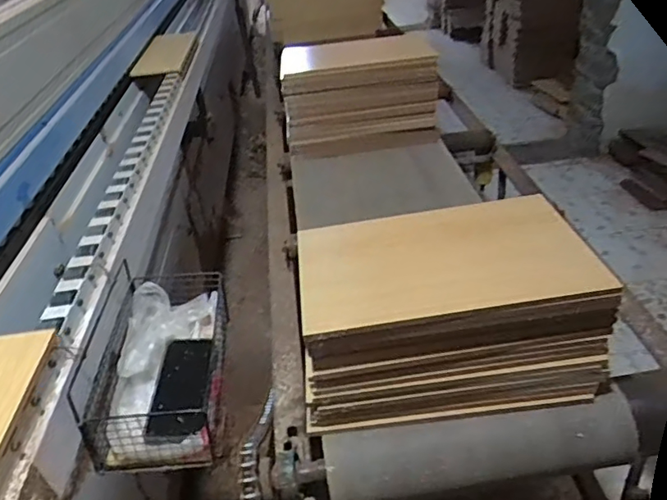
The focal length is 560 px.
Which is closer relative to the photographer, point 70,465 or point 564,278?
point 70,465

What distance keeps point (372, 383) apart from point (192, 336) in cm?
27.5

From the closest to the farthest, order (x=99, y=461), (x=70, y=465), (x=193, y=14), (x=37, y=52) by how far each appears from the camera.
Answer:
(x=70, y=465)
(x=99, y=461)
(x=37, y=52)
(x=193, y=14)

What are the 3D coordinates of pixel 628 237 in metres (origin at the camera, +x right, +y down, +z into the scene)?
(1.250, -0.054, 2.359)

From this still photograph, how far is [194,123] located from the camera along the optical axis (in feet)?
5.94

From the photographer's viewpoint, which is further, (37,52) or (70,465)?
(37,52)

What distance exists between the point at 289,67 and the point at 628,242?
5.225 ft

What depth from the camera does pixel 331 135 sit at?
1.47m

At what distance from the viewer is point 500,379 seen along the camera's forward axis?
2.323 ft

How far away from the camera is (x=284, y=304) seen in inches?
42.32

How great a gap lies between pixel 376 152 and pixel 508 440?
2.972 feet

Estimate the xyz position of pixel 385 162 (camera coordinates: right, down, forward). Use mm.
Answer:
(133, -226, 1440)

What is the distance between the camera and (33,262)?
823 mm

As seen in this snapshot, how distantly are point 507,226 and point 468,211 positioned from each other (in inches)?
2.50

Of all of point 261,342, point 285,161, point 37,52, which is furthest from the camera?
point 261,342

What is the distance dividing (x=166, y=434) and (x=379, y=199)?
0.77 metres

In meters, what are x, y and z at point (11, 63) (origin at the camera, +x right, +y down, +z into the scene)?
(-0.503, -0.291, 0.870)

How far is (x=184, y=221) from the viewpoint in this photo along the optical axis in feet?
5.50

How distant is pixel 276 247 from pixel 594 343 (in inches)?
28.66

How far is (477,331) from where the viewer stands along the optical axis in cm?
66.8

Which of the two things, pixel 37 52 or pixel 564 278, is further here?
pixel 37 52

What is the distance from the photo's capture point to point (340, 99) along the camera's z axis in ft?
4.76

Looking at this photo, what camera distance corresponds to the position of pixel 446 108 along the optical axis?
6.842 ft
